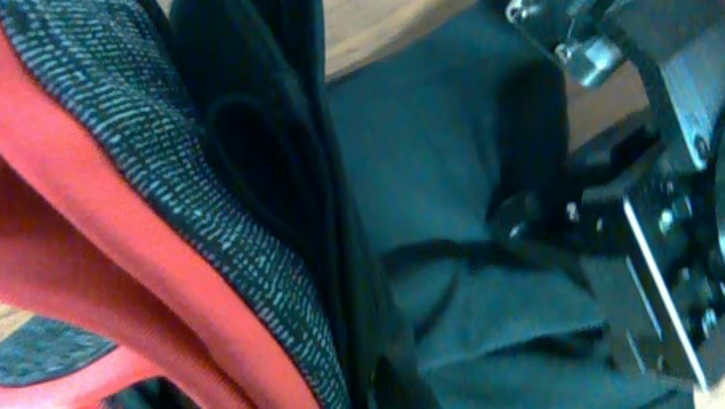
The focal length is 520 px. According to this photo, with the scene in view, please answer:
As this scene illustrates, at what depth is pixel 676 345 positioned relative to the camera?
15.3 centimetres

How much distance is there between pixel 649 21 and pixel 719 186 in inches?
2.04

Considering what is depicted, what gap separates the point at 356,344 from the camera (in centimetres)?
8.9

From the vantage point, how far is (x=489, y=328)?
0.251 m

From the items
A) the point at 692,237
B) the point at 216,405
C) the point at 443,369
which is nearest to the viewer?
the point at 216,405

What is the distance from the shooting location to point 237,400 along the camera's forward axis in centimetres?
7.2

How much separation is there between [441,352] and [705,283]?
0.121 m

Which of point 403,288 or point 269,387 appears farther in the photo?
point 403,288

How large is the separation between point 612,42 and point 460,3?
0.112 m

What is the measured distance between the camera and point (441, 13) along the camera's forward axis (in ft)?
0.854

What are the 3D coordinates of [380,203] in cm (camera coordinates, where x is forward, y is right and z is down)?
(25.4, 0.8, 0.0)

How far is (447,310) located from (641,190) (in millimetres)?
123

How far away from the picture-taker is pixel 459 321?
9.89 inches

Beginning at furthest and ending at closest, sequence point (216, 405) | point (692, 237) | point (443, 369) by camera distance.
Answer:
point (443, 369), point (692, 237), point (216, 405)

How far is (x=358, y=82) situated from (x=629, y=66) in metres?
0.134

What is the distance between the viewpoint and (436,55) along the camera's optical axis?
0.260 m

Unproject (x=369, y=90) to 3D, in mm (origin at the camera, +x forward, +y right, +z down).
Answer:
(257, 3, -57)

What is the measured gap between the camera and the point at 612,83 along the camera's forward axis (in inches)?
10.32

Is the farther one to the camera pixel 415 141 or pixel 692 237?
pixel 415 141

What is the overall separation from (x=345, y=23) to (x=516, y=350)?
0.180 metres

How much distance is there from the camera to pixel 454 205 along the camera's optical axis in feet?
0.849

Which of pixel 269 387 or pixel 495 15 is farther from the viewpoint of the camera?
pixel 495 15

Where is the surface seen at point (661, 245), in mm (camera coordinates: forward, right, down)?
(151, 83, 11)
